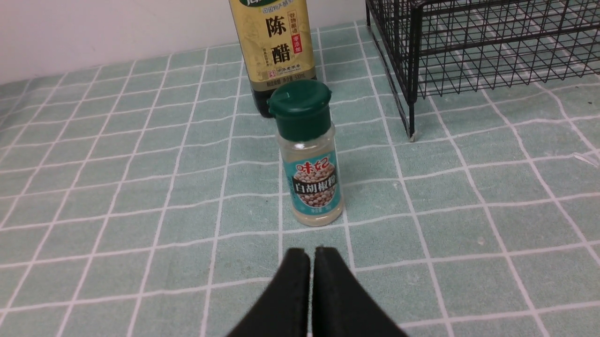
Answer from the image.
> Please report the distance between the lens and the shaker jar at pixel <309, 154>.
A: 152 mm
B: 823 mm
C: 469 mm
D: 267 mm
D
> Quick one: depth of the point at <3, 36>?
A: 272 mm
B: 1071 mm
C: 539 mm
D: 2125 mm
C
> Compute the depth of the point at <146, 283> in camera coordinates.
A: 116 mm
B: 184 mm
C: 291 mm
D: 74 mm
C
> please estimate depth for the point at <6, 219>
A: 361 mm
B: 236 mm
A
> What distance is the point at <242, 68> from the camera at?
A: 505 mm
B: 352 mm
A
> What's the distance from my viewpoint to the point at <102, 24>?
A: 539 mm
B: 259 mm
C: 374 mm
A
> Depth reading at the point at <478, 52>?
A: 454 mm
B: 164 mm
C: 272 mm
A
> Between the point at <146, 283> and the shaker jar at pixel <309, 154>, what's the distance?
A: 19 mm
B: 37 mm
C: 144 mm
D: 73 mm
C
